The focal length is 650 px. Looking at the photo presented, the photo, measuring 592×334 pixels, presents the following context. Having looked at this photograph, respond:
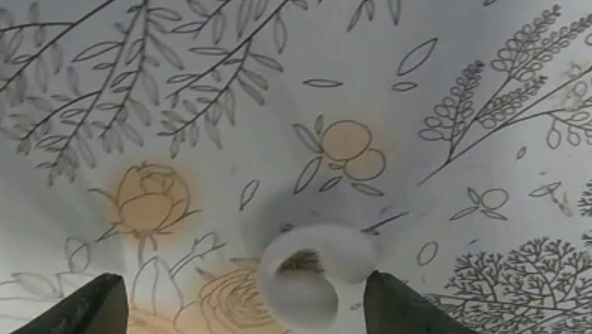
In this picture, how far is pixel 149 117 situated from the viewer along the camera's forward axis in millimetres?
130

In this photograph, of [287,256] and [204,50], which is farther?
[287,256]

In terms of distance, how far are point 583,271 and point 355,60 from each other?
0.264ft

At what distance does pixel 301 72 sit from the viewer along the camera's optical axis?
12.6 cm

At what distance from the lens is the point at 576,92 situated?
131 millimetres

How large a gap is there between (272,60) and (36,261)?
76 millimetres

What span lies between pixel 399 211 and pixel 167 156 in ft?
0.172

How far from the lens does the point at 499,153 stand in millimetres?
138

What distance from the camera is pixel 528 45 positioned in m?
0.125

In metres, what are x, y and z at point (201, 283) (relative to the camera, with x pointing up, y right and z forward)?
(-0.029, -0.023, 0.156)

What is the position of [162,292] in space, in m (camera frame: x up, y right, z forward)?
(-0.031, -0.033, 0.157)

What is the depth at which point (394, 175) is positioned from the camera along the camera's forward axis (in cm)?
14.0

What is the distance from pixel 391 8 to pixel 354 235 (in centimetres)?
5.3

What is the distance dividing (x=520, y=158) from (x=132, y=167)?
0.267 ft

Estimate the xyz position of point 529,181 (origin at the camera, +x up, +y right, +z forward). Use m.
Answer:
(-0.003, 0.050, 0.142)

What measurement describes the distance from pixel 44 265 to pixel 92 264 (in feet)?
0.039

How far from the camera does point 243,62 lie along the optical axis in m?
0.124

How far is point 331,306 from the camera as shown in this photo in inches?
6.21

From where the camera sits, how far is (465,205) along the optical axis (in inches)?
5.74

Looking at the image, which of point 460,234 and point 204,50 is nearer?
point 204,50
